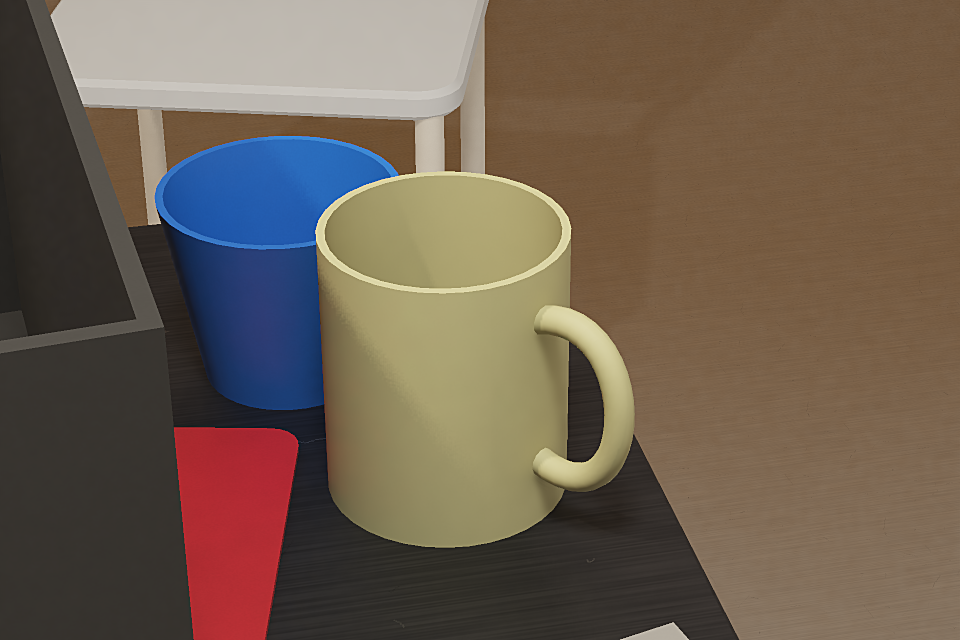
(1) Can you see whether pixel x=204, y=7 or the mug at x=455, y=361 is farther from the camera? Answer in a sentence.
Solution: Of the two, pixel x=204, y=7 and the mug at x=455, y=361, the farther is pixel x=204, y=7.
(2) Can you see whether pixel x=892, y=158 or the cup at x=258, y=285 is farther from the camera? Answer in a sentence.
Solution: Of the two, pixel x=892, y=158 and the cup at x=258, y=285, the farther is pixel x=892, y=158.
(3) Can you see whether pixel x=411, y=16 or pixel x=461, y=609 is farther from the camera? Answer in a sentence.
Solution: Of the two, pixel x=411, y=16 and pixel x=461, y=609, the farther is pixel x=411, y=16.
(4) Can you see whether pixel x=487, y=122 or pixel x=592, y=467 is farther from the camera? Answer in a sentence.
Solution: Of the two, pixel x=487, y=122 and pixel x=592, y=467, the farther is pixel x=487, y=122.
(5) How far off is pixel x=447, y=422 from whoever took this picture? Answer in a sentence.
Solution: The depth of pixel x=447, y=422 is 708mm.
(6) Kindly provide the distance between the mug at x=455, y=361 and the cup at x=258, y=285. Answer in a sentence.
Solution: As the crow flies, the mug at x=455, y=361 to the cup at x=258, y=285 is 106mm.
